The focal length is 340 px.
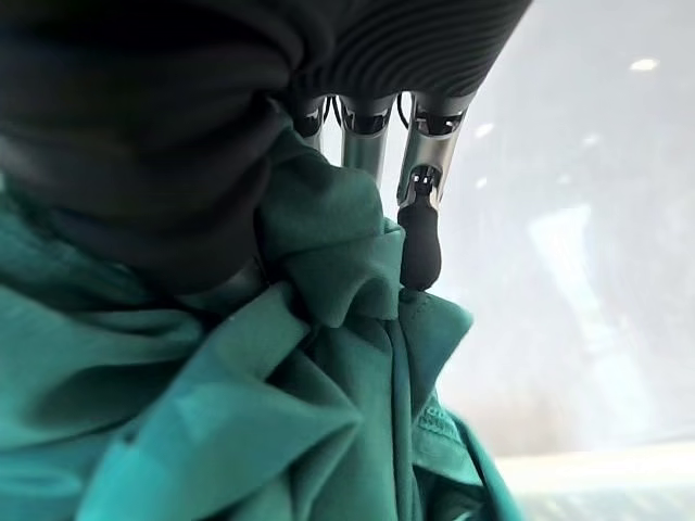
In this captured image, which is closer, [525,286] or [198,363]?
[198,363]

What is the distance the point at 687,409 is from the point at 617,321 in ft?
0.367

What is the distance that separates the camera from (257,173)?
0.217 feet

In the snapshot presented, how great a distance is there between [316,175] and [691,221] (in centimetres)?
54.5

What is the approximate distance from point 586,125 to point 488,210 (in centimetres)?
16.3

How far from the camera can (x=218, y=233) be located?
65 mm

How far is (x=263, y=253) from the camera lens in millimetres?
78

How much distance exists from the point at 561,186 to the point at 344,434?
0.522 metres

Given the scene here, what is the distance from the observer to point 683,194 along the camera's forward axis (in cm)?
41.5

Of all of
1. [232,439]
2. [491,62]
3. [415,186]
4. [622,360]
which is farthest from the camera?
[622,360]

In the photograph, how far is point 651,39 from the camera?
444 millimetres

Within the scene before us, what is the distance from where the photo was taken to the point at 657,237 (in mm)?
415

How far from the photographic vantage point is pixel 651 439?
375mm

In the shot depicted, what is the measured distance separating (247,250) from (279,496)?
1.82 inches

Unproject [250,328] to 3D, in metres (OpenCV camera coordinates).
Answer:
(-0.016, 0.010, 0.068)

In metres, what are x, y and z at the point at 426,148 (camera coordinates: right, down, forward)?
(0.030, -0.041, 0.110)

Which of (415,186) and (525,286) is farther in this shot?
(525,286)

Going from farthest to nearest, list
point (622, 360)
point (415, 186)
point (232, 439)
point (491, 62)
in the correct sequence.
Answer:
point (622, 360) > point (415, 186) > point (491, 62) > point (232, 439)

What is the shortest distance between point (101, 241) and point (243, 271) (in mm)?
25

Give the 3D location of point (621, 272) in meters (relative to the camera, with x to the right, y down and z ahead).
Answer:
(0.356, -0.003, 0.421)

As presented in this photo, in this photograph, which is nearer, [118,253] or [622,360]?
[118,253]

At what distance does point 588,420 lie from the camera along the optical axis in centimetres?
40.0

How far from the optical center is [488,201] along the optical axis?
19.39 inches
